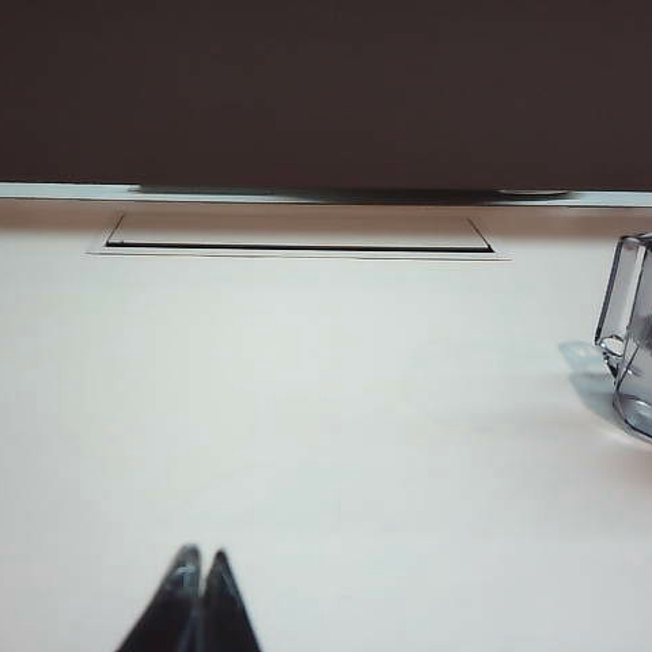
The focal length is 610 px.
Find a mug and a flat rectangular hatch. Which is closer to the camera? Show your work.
Mug: at (651, 341), depth ≈ 34.0 cm
Flat rectangular hatch: at (298, 235), depth ≈ 63.5 cm
Depths: 34.0 < 63.5
Closer to the camera: mug
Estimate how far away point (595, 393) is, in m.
0.398
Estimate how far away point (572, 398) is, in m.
0.393
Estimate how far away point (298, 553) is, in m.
0.287
